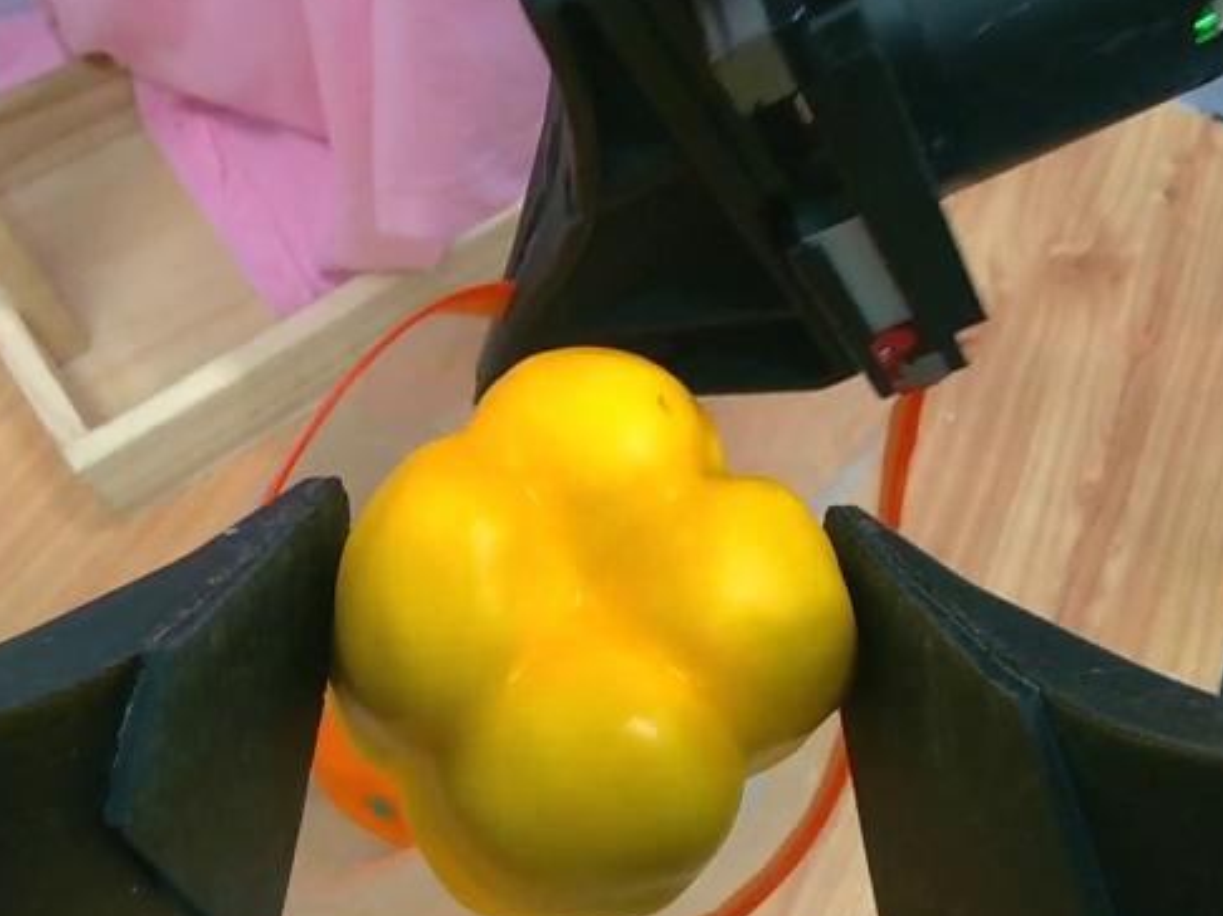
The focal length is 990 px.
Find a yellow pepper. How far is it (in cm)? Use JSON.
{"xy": [595, 625], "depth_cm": 11.5}
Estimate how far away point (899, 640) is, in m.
0.111
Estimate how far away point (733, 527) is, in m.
0.117
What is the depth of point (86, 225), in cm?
52.1
